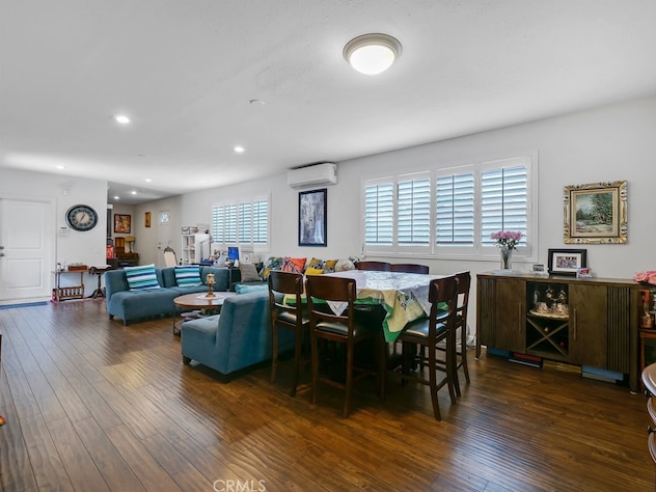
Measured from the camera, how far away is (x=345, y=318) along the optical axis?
7.60ft

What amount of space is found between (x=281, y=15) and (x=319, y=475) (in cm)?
261

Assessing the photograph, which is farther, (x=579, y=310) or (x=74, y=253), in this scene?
(x=74, y=253)

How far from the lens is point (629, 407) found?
2.43m

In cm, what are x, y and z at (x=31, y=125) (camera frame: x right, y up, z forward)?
(-345, 141, 383)

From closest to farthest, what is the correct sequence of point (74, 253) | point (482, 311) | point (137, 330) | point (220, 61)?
point (220, 61)
point (482, 311)
point (137, 330)
point (74, 253)

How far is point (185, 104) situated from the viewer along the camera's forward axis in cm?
324

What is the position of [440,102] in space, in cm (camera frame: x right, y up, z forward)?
(108, 137, 313)

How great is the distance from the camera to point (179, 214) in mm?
9273

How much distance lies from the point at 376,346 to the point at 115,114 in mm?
3568

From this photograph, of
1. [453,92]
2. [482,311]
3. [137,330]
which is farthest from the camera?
[137,330]

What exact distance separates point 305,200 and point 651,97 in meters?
4.52

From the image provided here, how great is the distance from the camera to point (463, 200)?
4080 millimetres

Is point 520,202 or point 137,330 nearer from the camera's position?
point 520,202

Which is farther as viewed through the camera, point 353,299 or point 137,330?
point 137,330

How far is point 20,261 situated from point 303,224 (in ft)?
18.6

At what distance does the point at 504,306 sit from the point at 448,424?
1.65 metres

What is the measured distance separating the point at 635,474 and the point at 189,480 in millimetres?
2328

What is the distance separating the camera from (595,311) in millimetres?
2910

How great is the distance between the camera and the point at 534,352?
3.24 metres

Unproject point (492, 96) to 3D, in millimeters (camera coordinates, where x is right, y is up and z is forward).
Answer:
(1503, 1369, 2989)

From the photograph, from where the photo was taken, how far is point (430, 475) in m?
1.72

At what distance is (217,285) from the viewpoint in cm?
622
